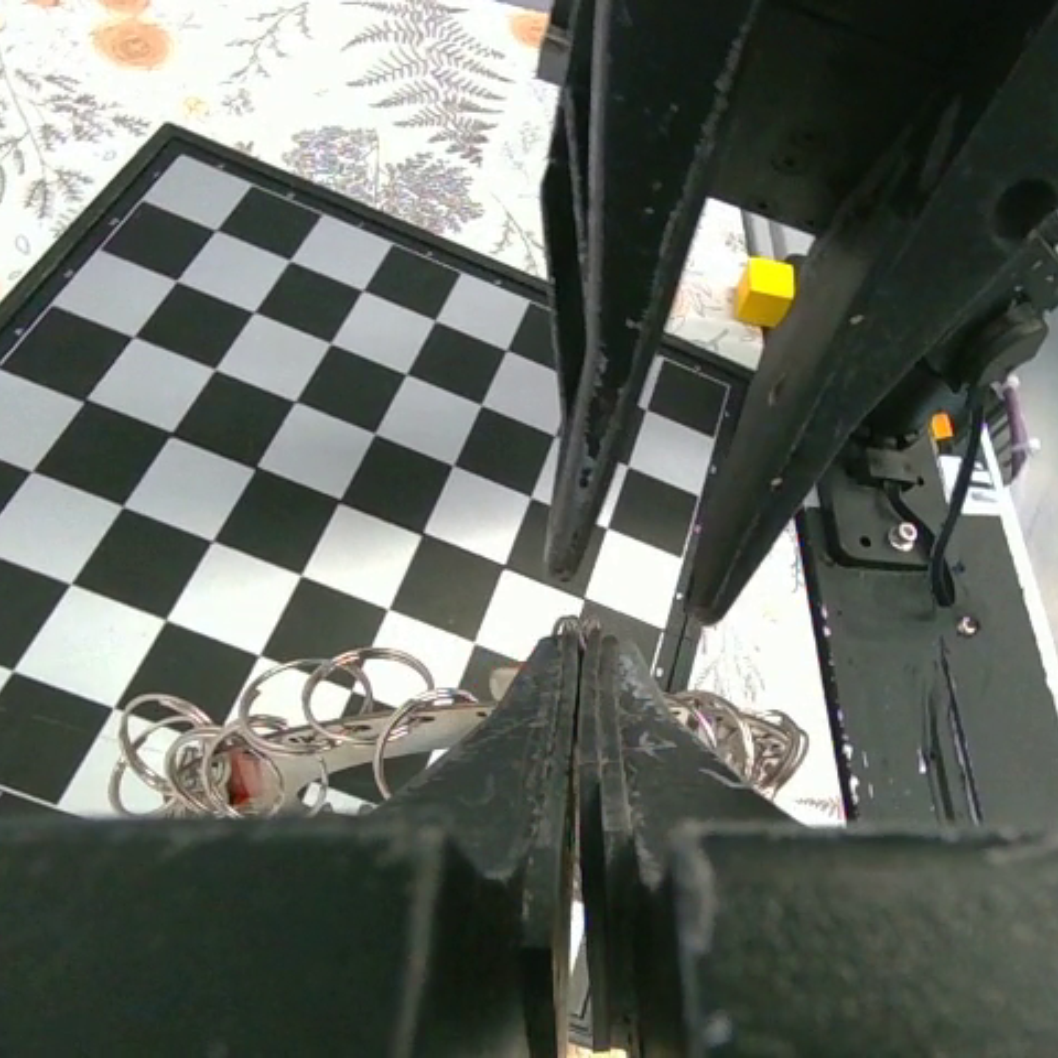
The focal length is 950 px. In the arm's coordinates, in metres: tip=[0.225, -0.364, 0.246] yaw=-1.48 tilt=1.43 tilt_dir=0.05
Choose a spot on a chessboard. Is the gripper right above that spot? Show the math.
Chessboard: at (201, 486)
Going straight down, the gripper lands at: (438, 910)
Offset right in the picture ≈ -0.108 m
Offset up in the picture ≈ 0.149 m
Picture right, in the arm's axes = (cos(yaw), sin(yaw)) = (cos(-1.48), sin(-1.48)) = (0.091, -0.996)
Picture up, in the arm's axes = (-sin(yaw), cos(yaw)) = (0.996, 0.091)
Move = offset right × picture right + offset up × picture up = -0.108 × (0.091, -0.996) + 0.149 × (0.996, 0.091) = (0.139, 0.121) m
New position = tip + move = (0.225, -0.364) + (0.139, 0.121) = (0.364, -0.243) m
Length of the move = √(0.139² + 0.121²) = 0.184 m
Lined up (within 0.02 m)? 0.184 ≥ 0.02, so no
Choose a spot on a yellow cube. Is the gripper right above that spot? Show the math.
Yellow cube: at (768, 287)
Going straight down, the gripper lands at: (438, 910)
Offset right in the picture ≈ 0.145 m
Offset up in the picture ≈ 0.323 m
Picture right, in the arm's axes = (cos(yaw), sin(yaw)) = (cos(-1.48), sin(-1.48)) = (0.091, -0.996)
Picture up, in the arm's axes = (-sin(yaw), cos(yaw)) = (0.996, 0.091)
Move = offset right × picture right + offset up × picture up = 0.145 × (0.091, -0.996) + 0.323 × (0.996, 0.091) = (0.335, -0.115) m
New position = tip + move = (0.225, -0.364) + (0.335, -0.115) = (0.560, -0.479) m
Length of the move = √(0.335² + (-0.115)²) = 0.354 m
Lined up (within 0.02 m)? 0.354 ≥ 0.02, so no
